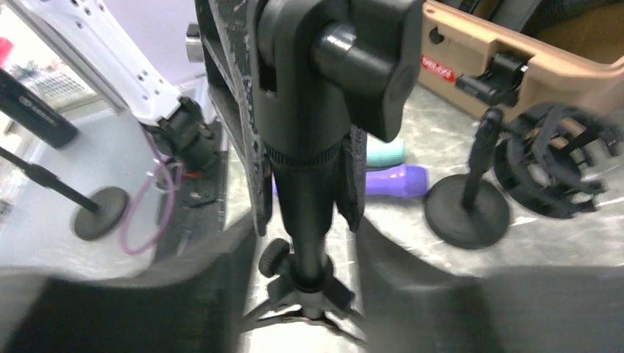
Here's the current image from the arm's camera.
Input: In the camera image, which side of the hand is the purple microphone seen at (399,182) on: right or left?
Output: Right.
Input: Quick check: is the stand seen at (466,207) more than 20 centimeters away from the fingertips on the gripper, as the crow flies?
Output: Yes.
